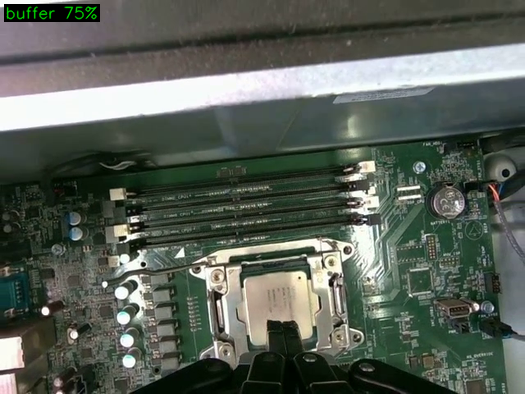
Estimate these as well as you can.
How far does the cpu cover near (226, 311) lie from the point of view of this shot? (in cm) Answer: 19.3 cm
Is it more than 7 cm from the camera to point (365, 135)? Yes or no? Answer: yes
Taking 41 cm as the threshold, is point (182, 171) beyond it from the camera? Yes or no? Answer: no
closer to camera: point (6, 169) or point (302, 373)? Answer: point (302, 373)
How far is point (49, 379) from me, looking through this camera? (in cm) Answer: 19.5 cm
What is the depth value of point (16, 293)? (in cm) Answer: 18.8 cm
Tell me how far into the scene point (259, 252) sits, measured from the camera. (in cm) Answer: 20.0 cm
